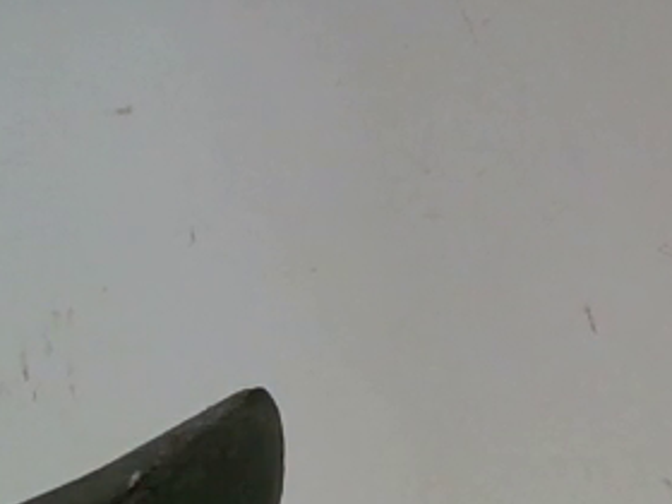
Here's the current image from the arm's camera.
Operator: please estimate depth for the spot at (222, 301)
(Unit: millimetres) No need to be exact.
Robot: 367
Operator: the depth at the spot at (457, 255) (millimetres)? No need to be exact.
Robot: 373
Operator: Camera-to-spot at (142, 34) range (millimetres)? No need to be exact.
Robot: 373
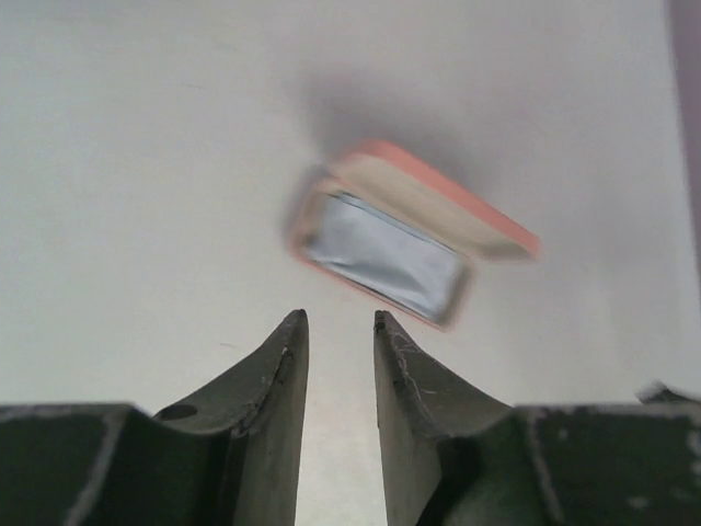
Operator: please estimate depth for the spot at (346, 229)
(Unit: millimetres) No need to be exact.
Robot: 370
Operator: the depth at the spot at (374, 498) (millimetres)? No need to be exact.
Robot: 398
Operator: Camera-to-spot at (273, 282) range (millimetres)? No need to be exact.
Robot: 352
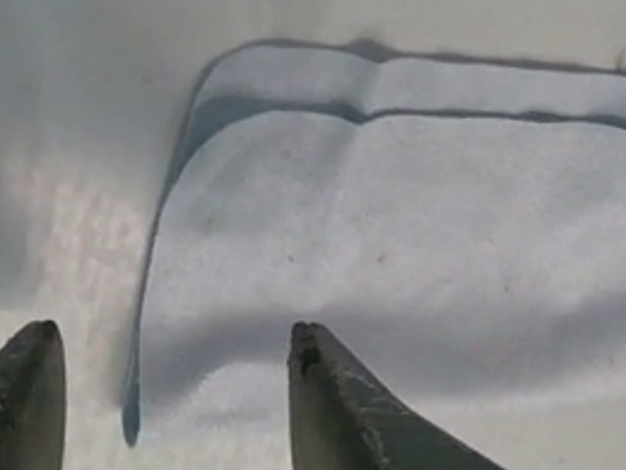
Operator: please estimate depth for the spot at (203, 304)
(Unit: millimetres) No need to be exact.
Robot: 168
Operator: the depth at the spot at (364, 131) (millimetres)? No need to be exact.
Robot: 164
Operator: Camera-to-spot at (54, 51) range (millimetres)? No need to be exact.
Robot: 134
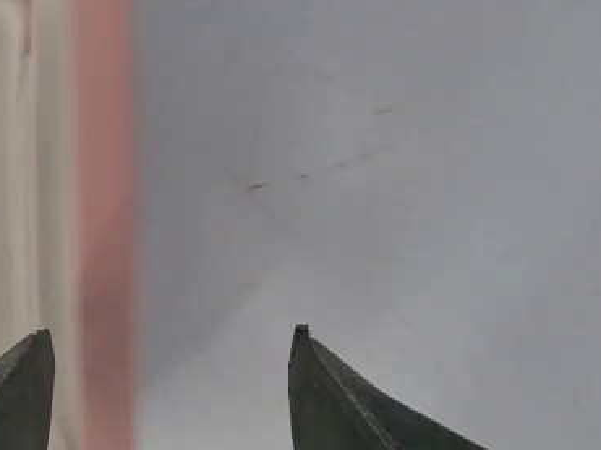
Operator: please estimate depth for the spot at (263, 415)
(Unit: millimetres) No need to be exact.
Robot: 272
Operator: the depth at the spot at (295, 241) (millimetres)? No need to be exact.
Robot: 272
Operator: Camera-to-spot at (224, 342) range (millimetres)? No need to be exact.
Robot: 262
